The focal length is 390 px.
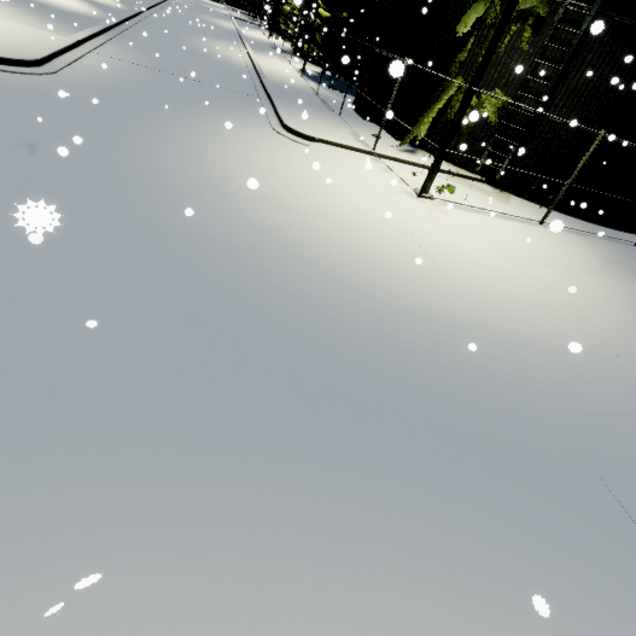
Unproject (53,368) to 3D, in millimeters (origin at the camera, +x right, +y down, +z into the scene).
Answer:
(-2666, 506, 3918)

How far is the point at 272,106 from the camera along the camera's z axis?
1571cm

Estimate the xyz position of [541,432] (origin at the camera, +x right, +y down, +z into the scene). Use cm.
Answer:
(302, 155, 528)

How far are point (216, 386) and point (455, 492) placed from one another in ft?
9.22

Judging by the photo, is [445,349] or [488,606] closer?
[488,606]

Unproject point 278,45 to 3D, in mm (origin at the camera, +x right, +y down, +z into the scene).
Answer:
(-4033, -27623, 38149)

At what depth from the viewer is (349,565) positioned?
332 cm

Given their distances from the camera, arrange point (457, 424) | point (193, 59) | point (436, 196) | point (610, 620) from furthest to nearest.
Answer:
point (193, 59), point (436, 196), point (457, 424), point (610, 620)

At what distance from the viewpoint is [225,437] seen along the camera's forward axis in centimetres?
389

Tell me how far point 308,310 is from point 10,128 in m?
7.37

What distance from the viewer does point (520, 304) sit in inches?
322

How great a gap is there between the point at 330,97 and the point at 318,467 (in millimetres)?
22831

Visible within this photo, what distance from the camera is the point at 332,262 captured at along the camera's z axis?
7.24m

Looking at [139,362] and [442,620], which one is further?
[139,362]

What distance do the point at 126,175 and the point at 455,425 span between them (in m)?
7.42

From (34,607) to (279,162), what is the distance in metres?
10.4

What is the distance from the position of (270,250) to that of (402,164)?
9.47 metres

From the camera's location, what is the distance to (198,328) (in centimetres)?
494

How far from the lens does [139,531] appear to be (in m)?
3.07

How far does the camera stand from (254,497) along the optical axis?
11.6 feet

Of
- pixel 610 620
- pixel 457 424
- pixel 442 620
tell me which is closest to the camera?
pixel 442 620

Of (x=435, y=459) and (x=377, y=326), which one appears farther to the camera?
(x=377, y=326)

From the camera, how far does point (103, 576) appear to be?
2802 millimetres
